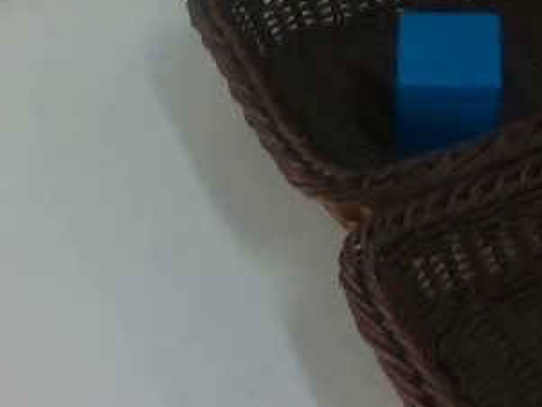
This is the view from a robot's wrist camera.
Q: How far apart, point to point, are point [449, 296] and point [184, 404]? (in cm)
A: 13 cm
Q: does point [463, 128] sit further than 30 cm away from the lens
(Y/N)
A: Y
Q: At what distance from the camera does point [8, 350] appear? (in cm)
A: 52 cm
